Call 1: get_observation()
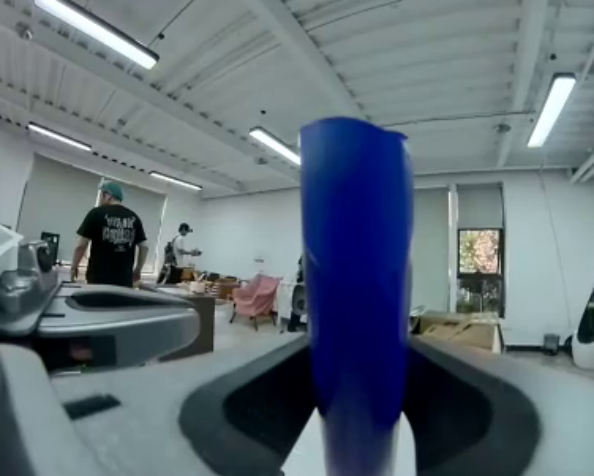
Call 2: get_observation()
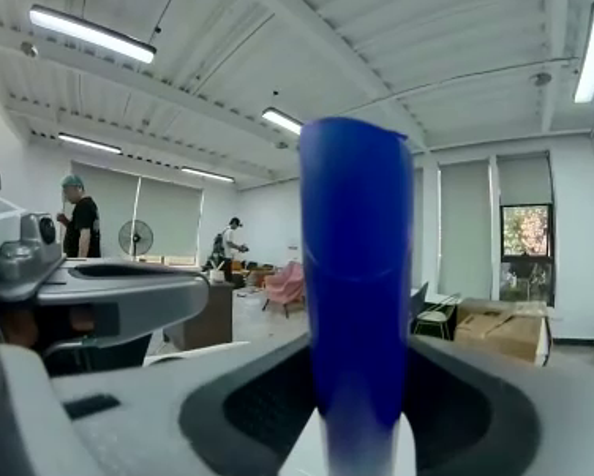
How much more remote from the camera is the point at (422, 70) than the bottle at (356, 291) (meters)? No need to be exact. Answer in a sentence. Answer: That's about 1.6 m.
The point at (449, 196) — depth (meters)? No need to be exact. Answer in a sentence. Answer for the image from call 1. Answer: It's roughly 3.2 m from the lens.
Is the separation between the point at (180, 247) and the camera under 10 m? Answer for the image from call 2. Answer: yes
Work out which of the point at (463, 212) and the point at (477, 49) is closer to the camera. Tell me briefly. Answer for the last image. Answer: Going with the point at (477, 49).
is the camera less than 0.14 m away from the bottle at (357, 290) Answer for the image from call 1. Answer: yes
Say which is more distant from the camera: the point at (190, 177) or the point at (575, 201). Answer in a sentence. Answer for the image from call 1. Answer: I'd go with the point at (190, 177).
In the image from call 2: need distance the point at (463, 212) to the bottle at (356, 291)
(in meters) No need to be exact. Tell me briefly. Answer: Roughly 3.6 m in a straight line.
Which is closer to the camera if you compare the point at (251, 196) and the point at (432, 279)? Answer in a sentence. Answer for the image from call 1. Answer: The point at (432, 279) is closer to the camera.
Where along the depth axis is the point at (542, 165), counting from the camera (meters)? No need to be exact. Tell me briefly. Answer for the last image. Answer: About 1.9 m.
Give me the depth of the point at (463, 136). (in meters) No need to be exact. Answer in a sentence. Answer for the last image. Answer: Its depth is about 2.5 m.
